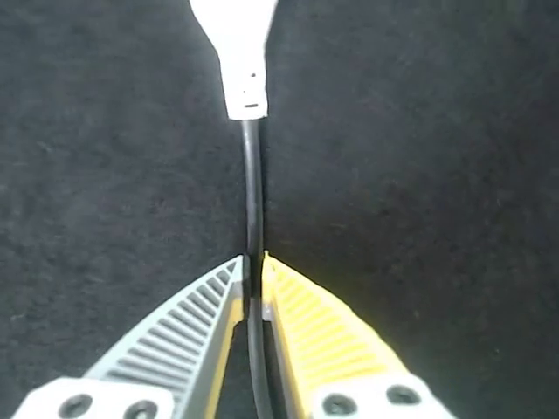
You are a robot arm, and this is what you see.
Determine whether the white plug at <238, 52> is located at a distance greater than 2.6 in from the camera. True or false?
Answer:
true
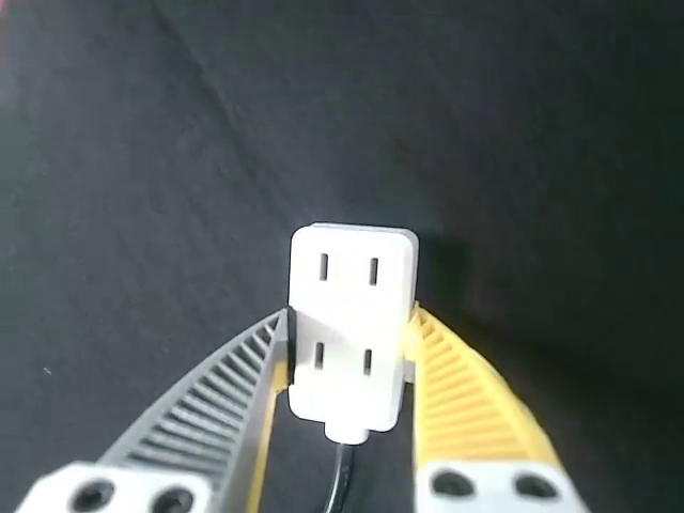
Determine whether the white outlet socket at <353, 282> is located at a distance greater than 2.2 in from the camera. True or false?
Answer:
true
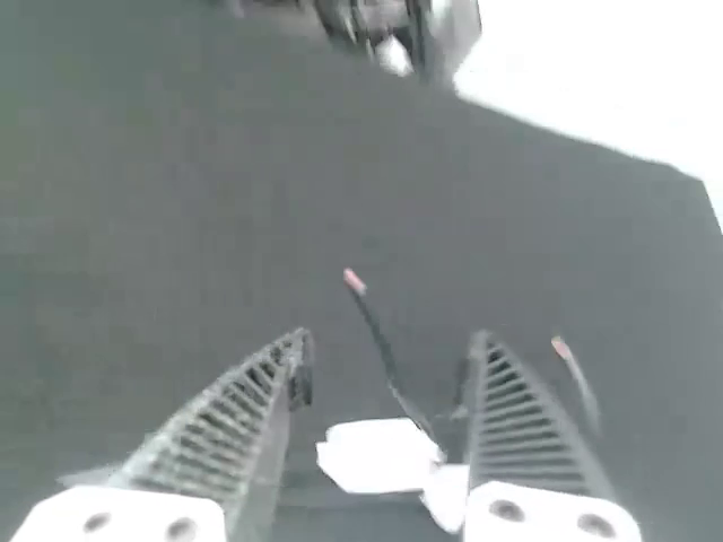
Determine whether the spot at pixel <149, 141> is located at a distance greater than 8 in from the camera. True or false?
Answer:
true
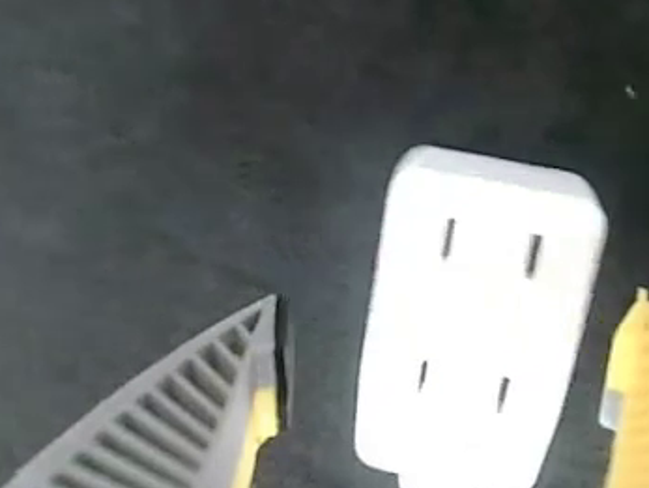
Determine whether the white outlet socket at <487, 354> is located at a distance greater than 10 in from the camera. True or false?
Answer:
false
